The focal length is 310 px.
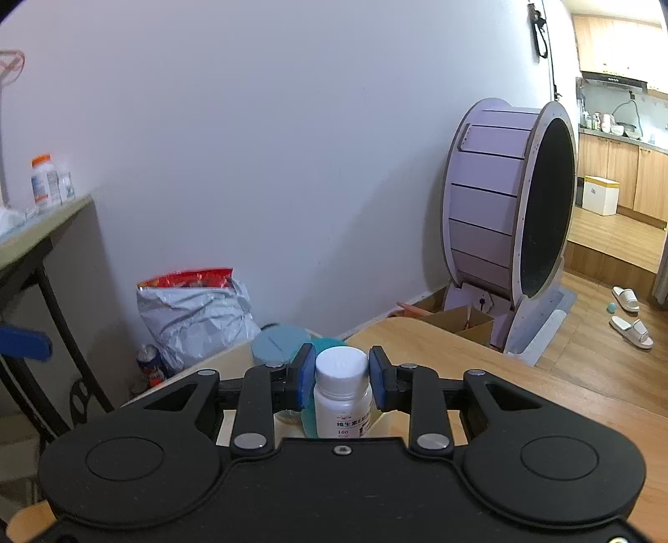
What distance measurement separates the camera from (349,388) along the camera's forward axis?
0.122 metres

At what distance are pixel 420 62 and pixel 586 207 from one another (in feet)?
7.711

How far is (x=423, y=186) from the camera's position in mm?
1048

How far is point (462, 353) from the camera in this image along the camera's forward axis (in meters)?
0.326

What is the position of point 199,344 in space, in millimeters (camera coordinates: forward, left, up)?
(588, 293, -138)

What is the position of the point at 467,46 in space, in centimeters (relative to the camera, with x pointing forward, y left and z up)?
(94.6, -51.8, 95.1)

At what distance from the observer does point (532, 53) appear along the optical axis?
4.183 ft

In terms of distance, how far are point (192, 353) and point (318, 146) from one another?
23.03 inches

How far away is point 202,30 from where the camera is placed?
477 mm

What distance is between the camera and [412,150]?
959 millimetres

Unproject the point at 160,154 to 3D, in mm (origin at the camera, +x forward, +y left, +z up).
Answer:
(545, 386, 261)

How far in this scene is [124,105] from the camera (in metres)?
0.454

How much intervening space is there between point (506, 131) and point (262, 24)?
747mm

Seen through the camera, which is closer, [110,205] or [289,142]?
[110,205]

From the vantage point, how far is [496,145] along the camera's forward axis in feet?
2.607

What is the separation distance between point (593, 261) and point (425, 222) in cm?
121.6

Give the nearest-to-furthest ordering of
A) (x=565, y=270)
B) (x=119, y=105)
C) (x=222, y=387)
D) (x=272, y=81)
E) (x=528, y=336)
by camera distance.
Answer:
(x=222, y=387) < (x=119, y=105) < (x=272, y=81) < (x=528, y=336) < (x=565, y=270)

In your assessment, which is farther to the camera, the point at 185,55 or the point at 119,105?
the point at 185,55

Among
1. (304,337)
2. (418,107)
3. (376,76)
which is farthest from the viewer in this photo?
(418,107)

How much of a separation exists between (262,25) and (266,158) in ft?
1.151

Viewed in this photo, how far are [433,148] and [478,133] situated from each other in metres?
0.196

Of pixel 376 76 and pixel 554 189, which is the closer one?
pixel 376 76

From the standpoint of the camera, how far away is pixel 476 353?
322 mm
